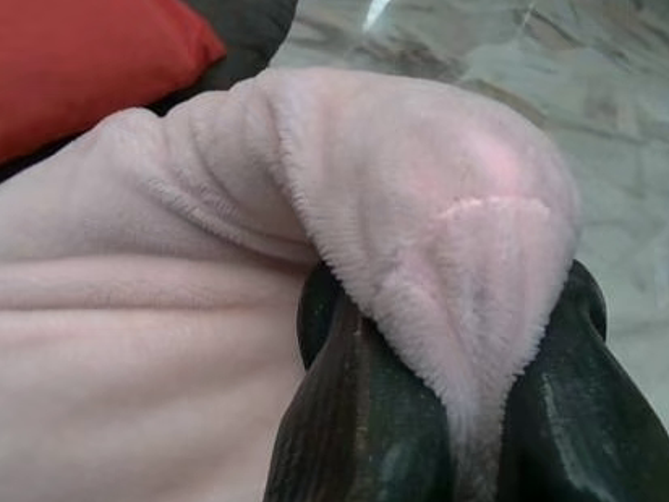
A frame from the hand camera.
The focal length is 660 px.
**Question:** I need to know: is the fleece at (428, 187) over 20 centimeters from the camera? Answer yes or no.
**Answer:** no

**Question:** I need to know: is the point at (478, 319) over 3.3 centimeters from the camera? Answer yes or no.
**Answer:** yes

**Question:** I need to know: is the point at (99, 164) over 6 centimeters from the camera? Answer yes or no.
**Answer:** yes

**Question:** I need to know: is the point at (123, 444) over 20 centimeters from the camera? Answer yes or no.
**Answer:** no

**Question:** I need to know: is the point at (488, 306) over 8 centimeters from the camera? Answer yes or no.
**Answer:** no

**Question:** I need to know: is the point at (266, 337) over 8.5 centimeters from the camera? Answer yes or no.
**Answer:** yes

